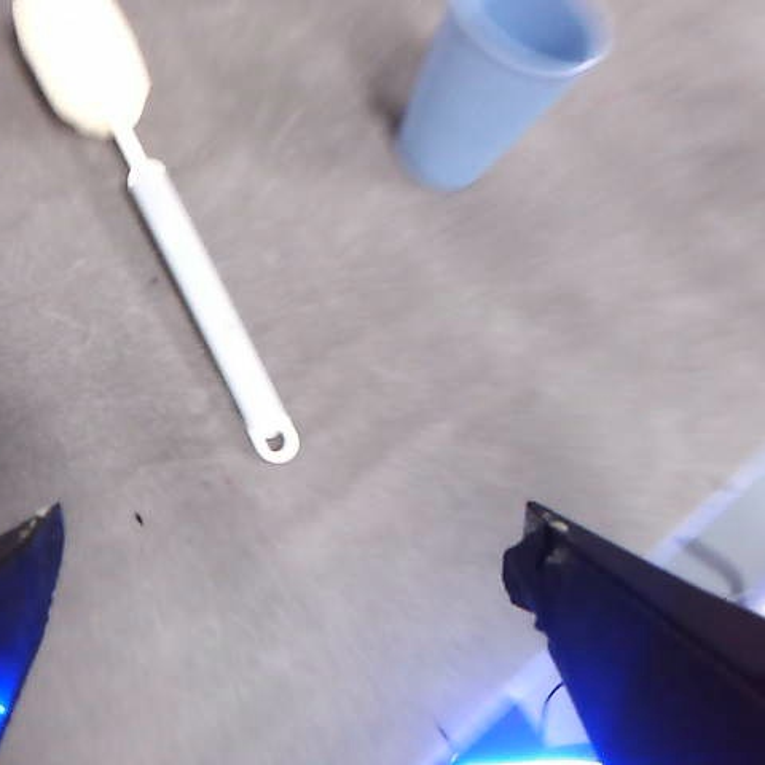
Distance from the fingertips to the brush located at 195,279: 0.25m.
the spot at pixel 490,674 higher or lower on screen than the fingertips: Lower.
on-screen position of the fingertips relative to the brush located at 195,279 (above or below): Below.
